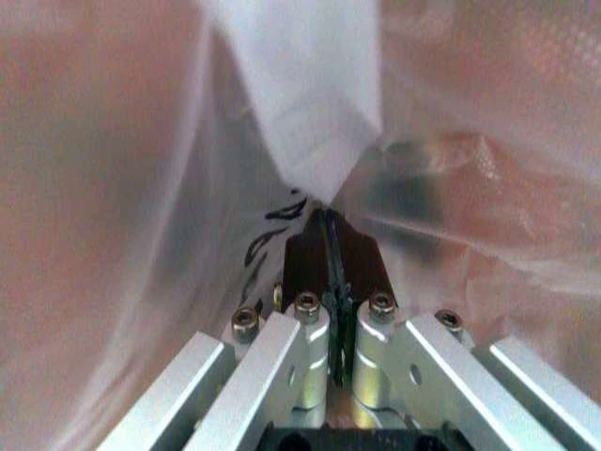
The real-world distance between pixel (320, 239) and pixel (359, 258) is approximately 0.7 inches.
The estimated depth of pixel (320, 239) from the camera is 5.0 inches.
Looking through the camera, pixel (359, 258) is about 4.5 inches away.
